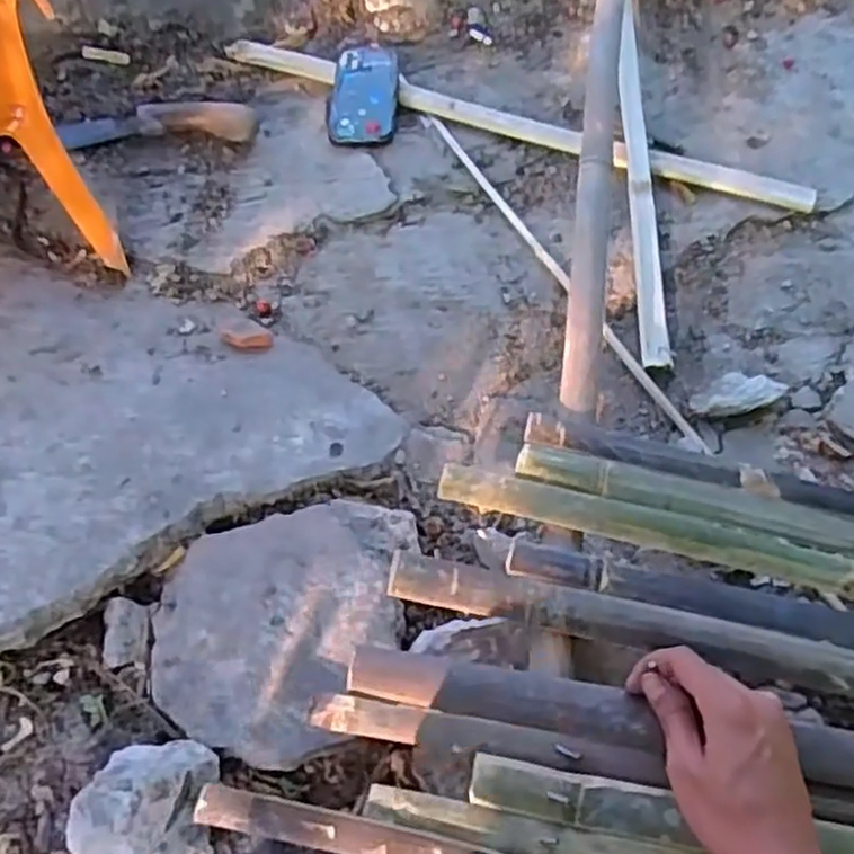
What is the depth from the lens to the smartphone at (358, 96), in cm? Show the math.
Edge pixels: (362, 46), (362, 145)
True size parallel to the image plane ≈ 12.6 cm
Size in pixels = 145 - 46 = 99 px
Focal length ≈ 830 px
Depth = focal length · true size / size in pixels = 830 · 12.6 / 99 = 105.6 cm
